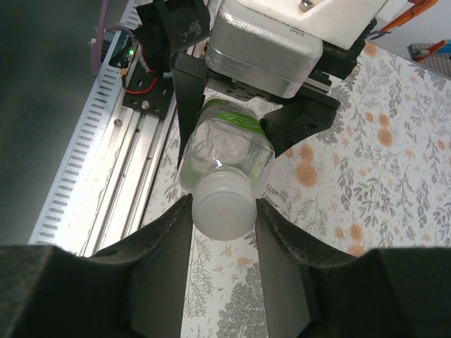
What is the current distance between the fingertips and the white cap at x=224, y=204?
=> 1.1 cm, roughly.
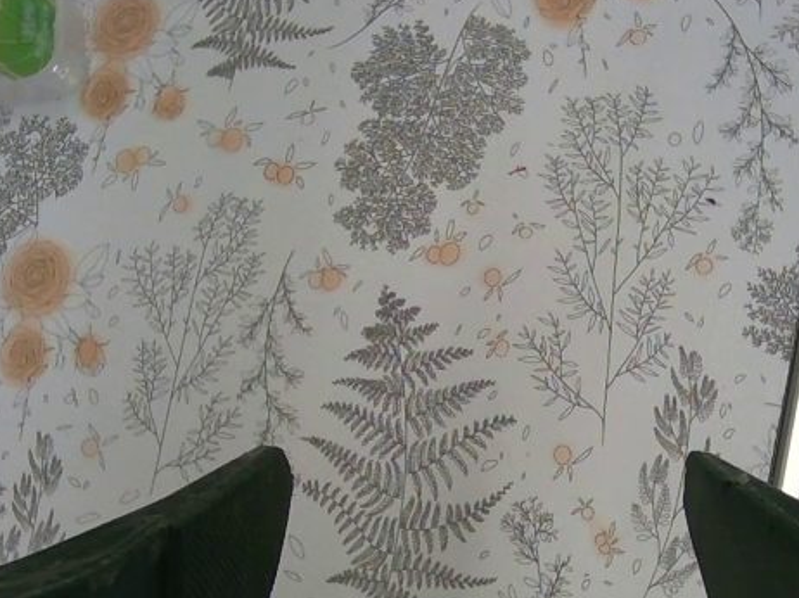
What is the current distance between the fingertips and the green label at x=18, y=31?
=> 31.9 cm, roughly.
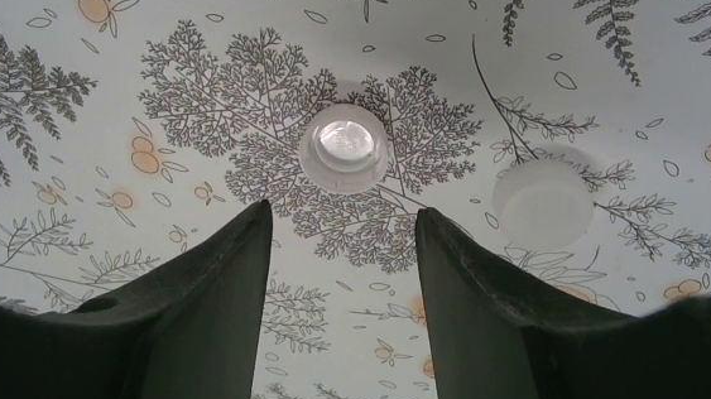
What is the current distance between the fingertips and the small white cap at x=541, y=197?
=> 6.9 cm, roughly.
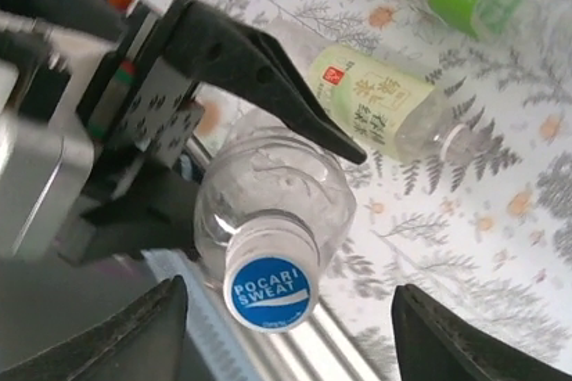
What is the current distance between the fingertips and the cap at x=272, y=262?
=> 1.5 cm, roughly.
